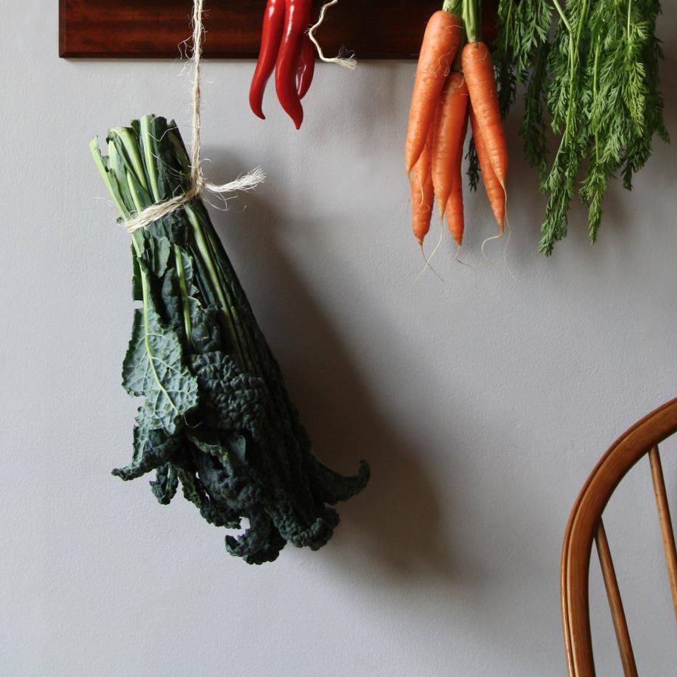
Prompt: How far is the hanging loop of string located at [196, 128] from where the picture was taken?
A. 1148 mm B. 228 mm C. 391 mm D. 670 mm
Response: A.

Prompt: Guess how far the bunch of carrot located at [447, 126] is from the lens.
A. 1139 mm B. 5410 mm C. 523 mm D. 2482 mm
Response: A.

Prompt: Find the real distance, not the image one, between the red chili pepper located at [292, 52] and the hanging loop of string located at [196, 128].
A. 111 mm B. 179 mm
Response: A.

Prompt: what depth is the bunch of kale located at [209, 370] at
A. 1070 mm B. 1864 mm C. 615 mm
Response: A.

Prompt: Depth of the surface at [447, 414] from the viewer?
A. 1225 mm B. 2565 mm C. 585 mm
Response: A.

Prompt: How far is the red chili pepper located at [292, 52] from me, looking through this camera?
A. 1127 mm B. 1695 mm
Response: A.

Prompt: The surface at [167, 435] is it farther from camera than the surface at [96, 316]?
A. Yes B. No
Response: B.

